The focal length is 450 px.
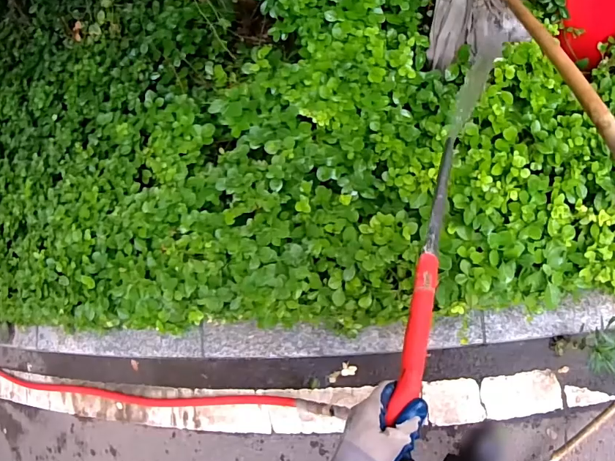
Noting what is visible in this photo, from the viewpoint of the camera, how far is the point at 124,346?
148.2 centimetres

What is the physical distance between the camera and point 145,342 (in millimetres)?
1474

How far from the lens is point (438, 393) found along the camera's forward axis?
1240 mm

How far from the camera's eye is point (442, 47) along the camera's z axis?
110.3 cm

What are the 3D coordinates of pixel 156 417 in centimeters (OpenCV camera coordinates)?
(-60.6, 65.2, 150.3)

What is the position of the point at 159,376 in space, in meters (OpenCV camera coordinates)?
(-0.570, 0.503, 1.521)

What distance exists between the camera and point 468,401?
119.8 centimetres

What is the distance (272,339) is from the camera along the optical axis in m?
1.352

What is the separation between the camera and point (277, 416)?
1.363 meters

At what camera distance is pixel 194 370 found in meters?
1.490

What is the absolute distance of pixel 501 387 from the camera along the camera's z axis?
46.99 inches

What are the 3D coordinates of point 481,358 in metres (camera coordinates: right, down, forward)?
(0.499, 0.386, 1.223)

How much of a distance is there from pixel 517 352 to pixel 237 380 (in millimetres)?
909
